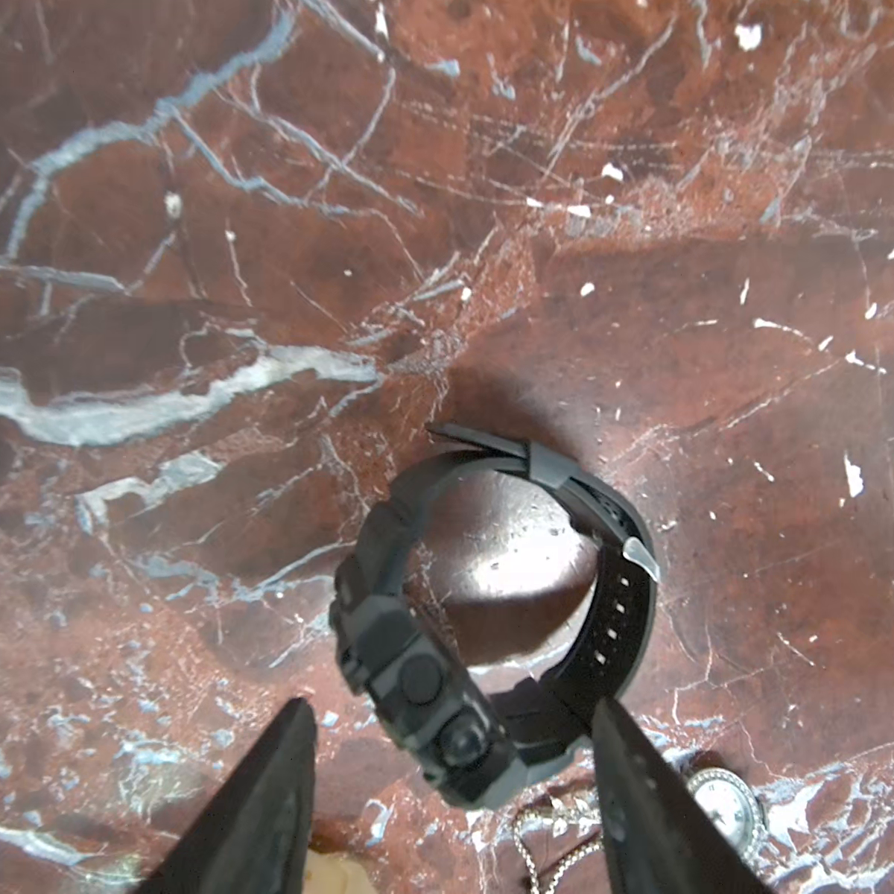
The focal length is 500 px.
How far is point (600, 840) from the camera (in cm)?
16.5
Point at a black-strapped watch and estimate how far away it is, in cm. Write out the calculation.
Pixel: (485, 743)
Endpoints: (395, 742), (587, 473)
Apparent span = sqrt((587 - 395)^2 + (742 - 473)^2) = 330 px
Actual span: about 6.4 cm
Depth = focal length * actual span / apparent span = 500 * 6.4 / 330 = 9.7 cm
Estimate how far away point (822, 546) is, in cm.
15.1
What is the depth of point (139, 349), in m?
0.118
